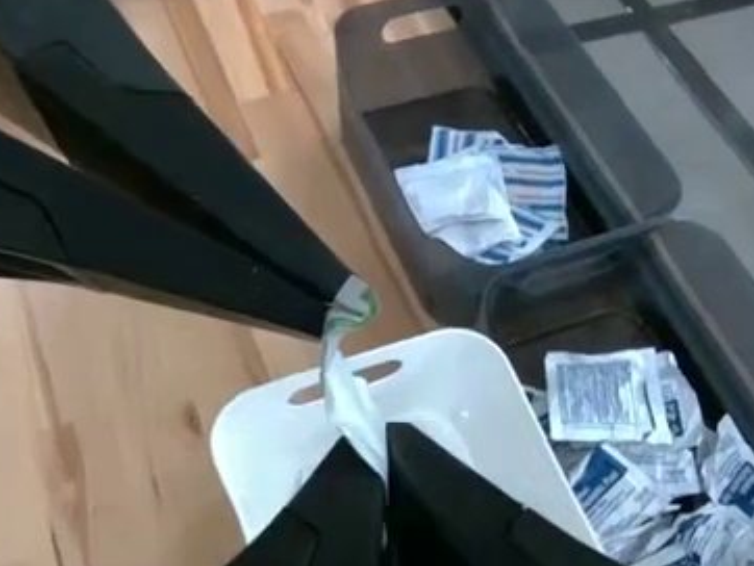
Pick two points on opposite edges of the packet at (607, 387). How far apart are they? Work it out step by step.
True size ≈ 4.4 cm
Edge pixels: (606, 354), (609, 439)
Size in pixels = √((609 − 606)² + (439 − 354)²) = 85 px
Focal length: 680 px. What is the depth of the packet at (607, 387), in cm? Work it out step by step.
Distance from the camera = focal length × true size ÷ size in pixels = 680 × 4.4 ÷ 85 = 35.2 cm
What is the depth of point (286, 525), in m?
0.07
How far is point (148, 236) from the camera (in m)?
0.08
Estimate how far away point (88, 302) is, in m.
0.40
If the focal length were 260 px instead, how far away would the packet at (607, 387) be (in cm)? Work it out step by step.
Distance from the camera = focal length × true size ÷ size in pixels = 260 × 4.4 ÷ 85 = 13.5 cm
